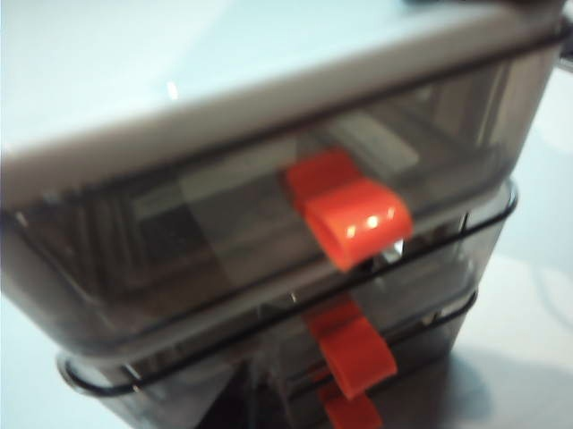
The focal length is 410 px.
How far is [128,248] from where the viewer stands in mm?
78

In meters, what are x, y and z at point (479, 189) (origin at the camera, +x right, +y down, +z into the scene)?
(0.052, -0.007, 0.115)

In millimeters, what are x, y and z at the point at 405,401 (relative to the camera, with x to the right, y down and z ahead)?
(48, 80, 175)

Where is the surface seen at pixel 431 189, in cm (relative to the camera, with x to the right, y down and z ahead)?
(3.6, -0.7, 10.8)

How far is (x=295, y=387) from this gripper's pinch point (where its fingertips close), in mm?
50

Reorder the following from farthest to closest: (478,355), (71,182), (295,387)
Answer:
1. (478,355)
2. (295,387)
3. (71,182)

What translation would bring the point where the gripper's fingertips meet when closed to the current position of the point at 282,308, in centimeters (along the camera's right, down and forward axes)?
(0.6, -1.3, 1.5)

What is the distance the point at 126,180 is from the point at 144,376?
6.0 centimetres

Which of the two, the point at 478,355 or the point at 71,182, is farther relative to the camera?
the point at 478,355

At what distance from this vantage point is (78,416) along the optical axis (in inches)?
7.27

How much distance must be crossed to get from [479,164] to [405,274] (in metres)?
0.043

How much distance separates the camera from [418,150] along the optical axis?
9.7cm

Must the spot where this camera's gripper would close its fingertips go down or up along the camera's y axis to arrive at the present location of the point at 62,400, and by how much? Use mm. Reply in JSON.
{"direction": "down", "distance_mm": 49}

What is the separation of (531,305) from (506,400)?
0.053m

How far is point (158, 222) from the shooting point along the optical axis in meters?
0.077

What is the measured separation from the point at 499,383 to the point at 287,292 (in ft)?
0.407

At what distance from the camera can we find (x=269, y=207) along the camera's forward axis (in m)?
0.086

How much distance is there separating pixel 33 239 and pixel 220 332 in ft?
0.170

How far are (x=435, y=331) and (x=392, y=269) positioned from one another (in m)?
0.058

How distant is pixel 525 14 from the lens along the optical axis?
3.32 inches

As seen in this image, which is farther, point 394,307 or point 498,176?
point 394,307

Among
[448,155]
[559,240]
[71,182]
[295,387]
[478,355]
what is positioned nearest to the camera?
[71,182]

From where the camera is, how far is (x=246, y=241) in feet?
0.293

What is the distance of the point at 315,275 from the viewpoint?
0.346 feet

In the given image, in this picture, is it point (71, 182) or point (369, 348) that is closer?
point (71, 182)

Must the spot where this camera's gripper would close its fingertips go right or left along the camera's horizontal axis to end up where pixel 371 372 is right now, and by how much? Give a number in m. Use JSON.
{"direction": "right", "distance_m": 0.031}

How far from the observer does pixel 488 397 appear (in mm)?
173
